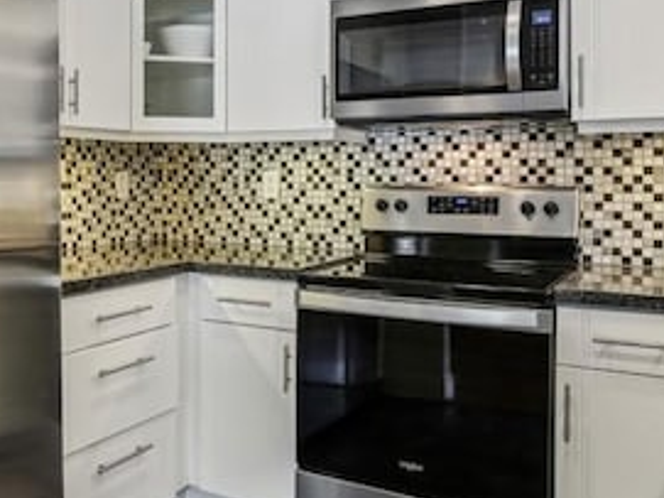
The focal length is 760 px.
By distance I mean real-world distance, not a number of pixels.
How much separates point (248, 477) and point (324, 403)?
0.41 meters

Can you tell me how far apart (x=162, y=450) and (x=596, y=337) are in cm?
140

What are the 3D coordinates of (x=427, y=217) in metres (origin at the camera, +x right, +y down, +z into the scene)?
(0.32, -0.12, 2.73)

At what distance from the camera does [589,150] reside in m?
2.63

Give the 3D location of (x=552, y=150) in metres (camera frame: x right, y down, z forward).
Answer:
(0.72, -0.34, 2.67)

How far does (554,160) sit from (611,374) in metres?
0.83

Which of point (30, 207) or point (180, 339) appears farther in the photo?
point (180, 339)

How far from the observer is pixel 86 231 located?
9.34ft

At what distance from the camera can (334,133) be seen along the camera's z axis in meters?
2.73

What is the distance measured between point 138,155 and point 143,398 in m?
1.11

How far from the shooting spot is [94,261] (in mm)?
2567

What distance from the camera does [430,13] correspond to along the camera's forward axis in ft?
8.07

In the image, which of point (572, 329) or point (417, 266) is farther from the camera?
point (417, 266)

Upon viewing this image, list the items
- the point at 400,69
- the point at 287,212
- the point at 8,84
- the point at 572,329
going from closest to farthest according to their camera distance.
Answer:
the point at 8,84 → the point at 572,329 → the point at 400,69 → the point at 287,212

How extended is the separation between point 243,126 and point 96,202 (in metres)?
0.66

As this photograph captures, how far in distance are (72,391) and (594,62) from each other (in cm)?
180

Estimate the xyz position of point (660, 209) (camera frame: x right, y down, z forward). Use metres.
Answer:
(1.01, -0.14, 2.56)

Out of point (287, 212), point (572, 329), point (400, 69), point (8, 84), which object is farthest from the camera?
point (287, 212)

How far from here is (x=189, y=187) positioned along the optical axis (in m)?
3.29

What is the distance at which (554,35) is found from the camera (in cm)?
232

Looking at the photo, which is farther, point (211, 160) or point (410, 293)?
point (211, 160)

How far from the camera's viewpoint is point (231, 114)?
9.20 feet

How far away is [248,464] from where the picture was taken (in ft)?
8.59
